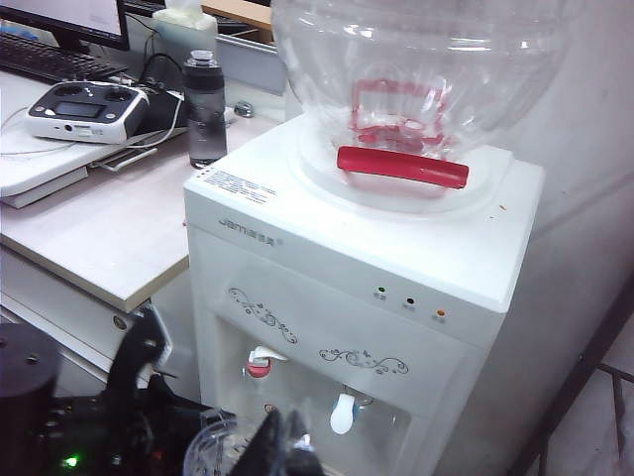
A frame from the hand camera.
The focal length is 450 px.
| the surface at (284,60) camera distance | 38 centimetres |
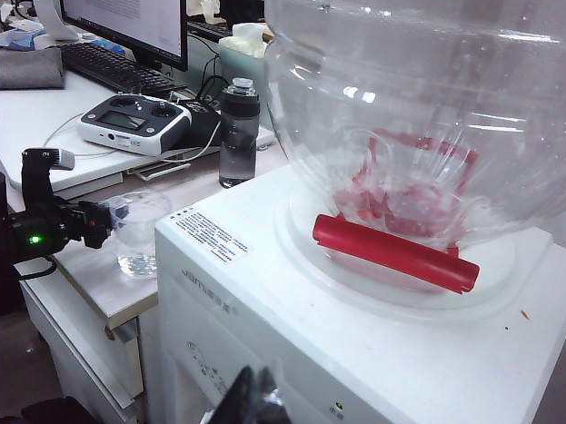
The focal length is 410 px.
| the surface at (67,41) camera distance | 132 centimetres |
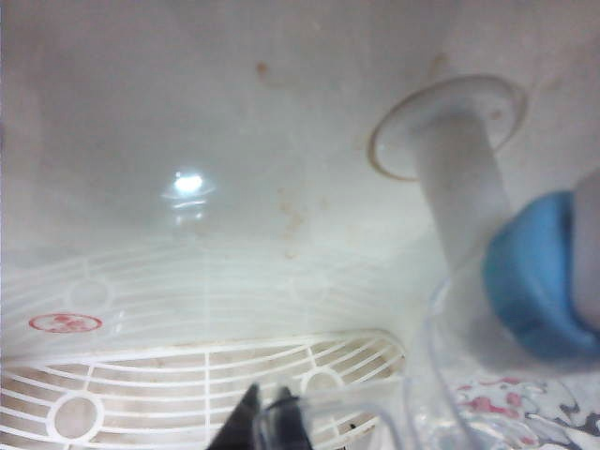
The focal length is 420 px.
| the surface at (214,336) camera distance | 22 centimetres |
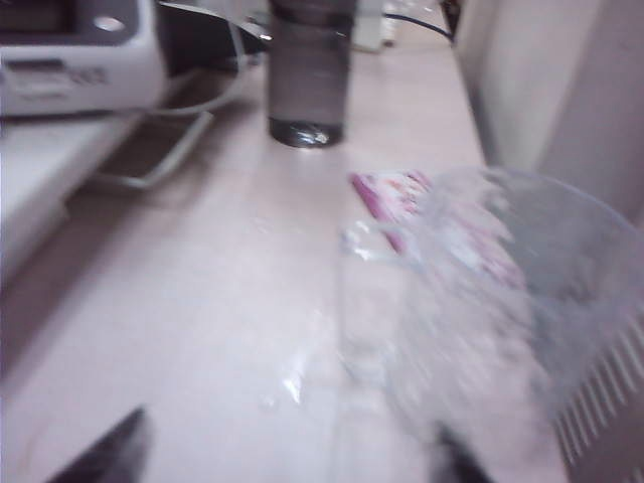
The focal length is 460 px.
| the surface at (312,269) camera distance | 28 centimetres |
